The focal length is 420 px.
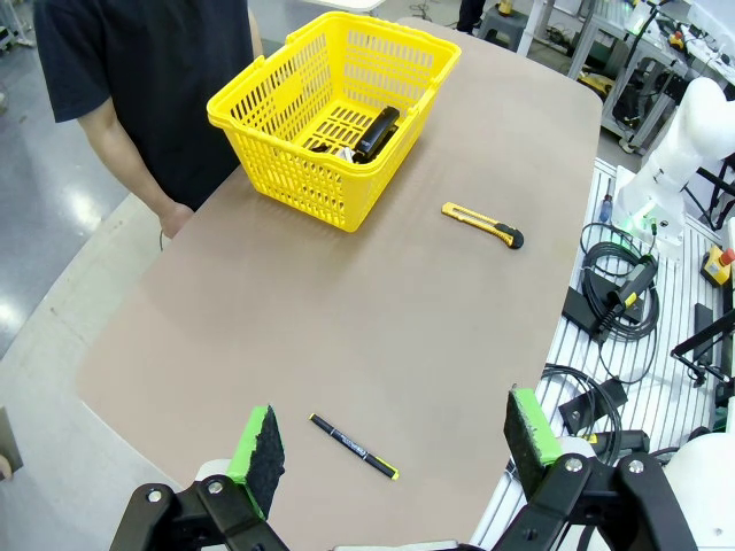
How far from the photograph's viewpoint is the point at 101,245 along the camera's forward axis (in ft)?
5.298

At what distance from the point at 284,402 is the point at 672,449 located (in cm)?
71.7

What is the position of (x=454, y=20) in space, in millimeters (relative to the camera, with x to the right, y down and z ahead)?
(671, -1963, 2685)

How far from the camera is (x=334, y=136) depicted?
2.412 ft

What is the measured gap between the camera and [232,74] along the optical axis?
68.2 centimetres

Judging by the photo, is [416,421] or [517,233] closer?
[416,421]

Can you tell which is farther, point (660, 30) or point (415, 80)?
point (660, 30)

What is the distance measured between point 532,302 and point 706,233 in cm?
79.6

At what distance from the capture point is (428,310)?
59.0 cm

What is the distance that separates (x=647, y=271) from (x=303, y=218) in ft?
2.372

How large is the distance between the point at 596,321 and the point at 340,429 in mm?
556

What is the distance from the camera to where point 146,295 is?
0.571 meters

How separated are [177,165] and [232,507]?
2.520ft

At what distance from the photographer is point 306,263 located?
612 millimetres

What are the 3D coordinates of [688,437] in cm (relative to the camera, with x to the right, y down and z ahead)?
(67.9, 33.4, 63.8)

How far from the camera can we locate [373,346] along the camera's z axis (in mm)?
559

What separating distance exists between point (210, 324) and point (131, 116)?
0.392 meters

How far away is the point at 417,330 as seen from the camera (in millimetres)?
574

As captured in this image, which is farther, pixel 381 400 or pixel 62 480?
pixel 62 480

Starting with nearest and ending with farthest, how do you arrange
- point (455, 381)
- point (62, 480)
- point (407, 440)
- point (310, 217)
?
point (407, 440) < point (455, 381) < point (310, 217) < point (62, 480)

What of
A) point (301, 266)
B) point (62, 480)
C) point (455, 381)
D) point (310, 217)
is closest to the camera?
point (455, 381)

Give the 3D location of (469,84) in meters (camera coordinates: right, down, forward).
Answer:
(0.235, -0.442, 0.855)

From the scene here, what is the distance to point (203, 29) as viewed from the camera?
56.9 centimetres
